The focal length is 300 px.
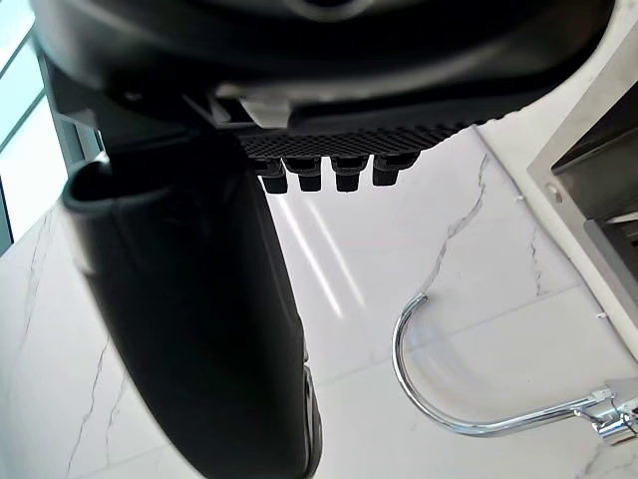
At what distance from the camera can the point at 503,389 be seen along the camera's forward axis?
46.4cm

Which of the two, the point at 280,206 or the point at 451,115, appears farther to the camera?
the point at 280,206

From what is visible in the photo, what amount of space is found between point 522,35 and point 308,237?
22.44 inches

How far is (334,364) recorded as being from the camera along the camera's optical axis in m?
0.565

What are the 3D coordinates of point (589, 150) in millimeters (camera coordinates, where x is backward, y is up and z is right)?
(-258, 81, 228)

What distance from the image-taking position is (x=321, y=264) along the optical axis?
596 mm

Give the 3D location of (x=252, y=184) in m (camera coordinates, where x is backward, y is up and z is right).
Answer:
(-0.058, 0.012, -0.014)

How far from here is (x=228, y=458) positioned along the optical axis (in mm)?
67

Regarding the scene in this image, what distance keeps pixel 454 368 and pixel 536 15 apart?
0.535 m

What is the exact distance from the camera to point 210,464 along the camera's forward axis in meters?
0.067

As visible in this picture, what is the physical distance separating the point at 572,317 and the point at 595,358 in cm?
6.1

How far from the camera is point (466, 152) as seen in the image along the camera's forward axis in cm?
51.6

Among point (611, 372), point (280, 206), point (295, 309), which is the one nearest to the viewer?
point (295, 309)

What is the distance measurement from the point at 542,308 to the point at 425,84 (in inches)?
20.71

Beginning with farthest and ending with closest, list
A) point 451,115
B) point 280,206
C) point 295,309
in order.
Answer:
point 280,206
point 295,309
point 451,115

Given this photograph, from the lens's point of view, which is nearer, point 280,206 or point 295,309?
point 295,309

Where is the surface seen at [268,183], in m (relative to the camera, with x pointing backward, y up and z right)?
(-0.130, 0.026, -0.024)

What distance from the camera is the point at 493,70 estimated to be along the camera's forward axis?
51 millimetres

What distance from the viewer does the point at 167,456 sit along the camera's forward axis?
684 millimetres

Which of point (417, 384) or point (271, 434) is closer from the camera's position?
point (271, 434)

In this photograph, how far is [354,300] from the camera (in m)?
0.565

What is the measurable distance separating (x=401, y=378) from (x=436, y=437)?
10.0 cm

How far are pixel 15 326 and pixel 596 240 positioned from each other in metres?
1.555
